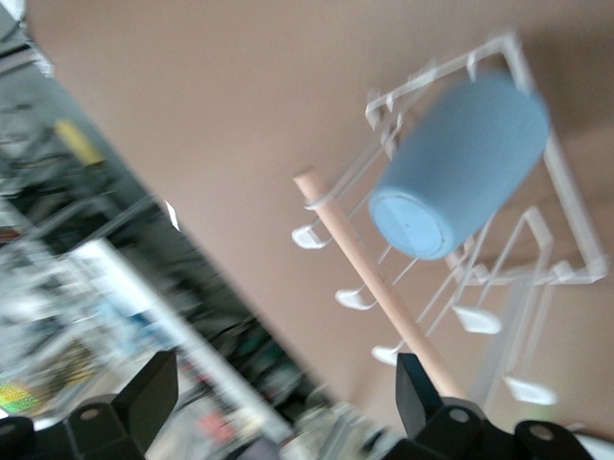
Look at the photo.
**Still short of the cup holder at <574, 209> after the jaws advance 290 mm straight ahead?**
nope

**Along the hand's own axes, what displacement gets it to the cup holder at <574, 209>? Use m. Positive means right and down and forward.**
(0.228, -0.070, 0.147)

